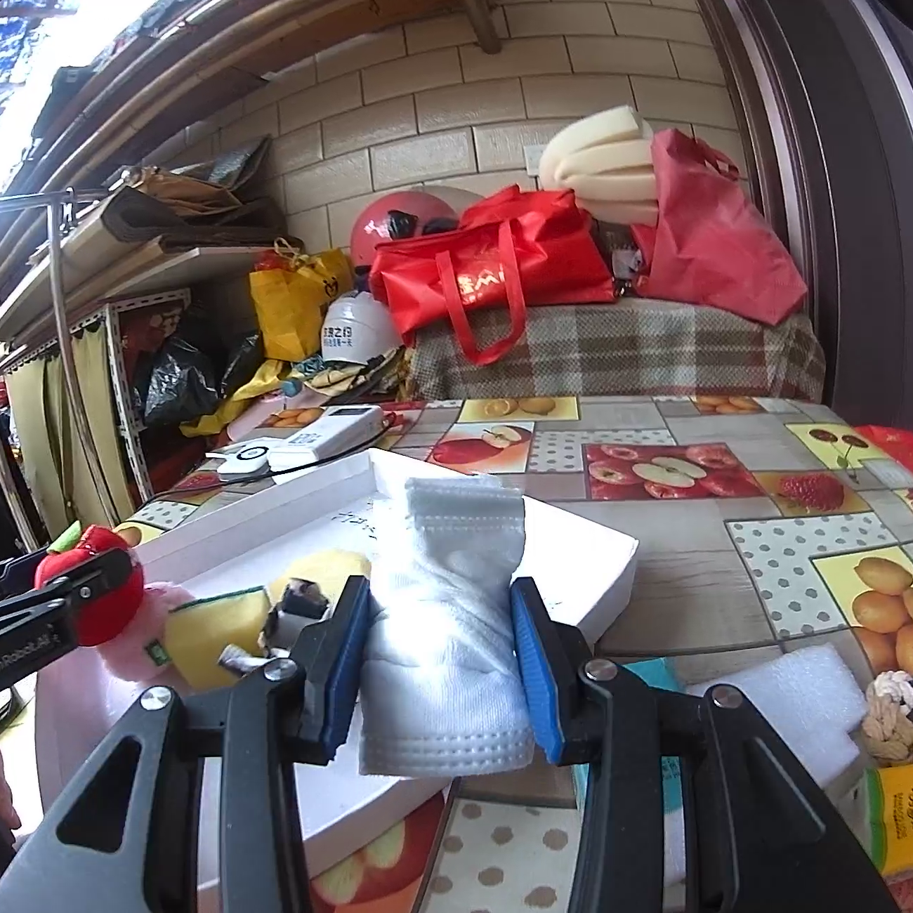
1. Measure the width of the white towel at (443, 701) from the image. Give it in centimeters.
Somewhere near 3.5 cm.
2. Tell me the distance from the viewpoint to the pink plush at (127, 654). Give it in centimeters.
Looks like 16.7 cm.
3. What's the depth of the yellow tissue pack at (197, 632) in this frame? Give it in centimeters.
15.3 cm or so.
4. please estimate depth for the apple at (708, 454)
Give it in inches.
Depth: 14.8 in.
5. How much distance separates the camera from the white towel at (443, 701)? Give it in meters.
That's 0.087 m.
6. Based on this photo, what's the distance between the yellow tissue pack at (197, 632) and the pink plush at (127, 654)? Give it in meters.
Roughly 0.067 m.
